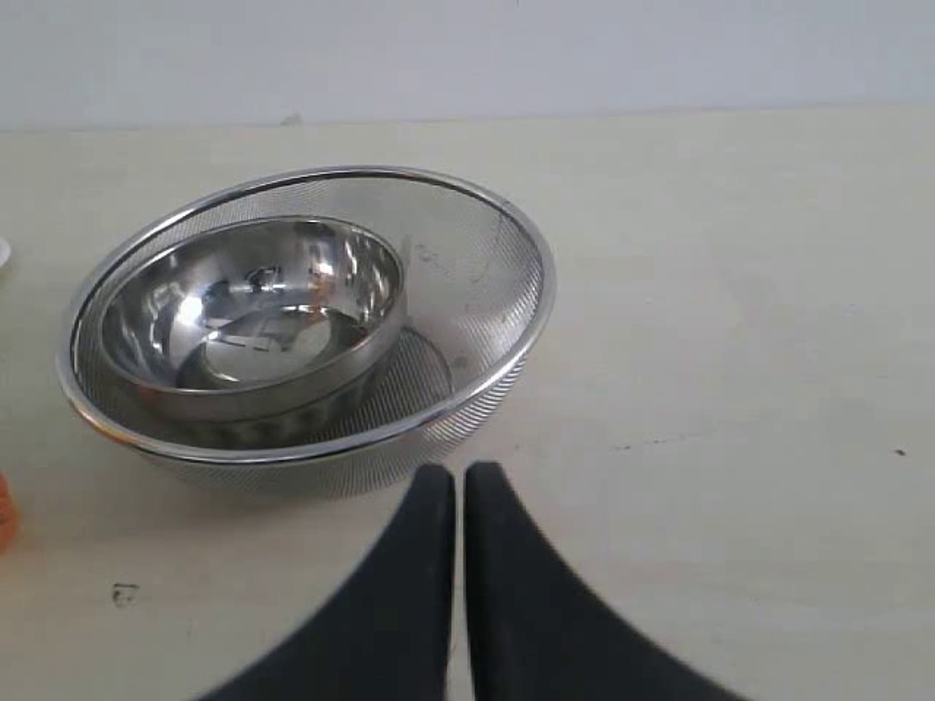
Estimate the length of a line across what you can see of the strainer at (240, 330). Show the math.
True span ~ 16.7 cm
Edge pixels: (65, 330), (541, 330)
Span in pixels = 541 - 65 = 476 px
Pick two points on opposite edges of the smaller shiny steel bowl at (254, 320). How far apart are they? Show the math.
True span ~ 11.1 cm
Edge pixels: (100, 333), (403, 319)
Span in pixels = sqrt((403 - 100)**2 + (333 - 319)**2) = 303 px
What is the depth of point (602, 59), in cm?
56.0
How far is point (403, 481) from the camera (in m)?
0.296
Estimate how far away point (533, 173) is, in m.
0.513
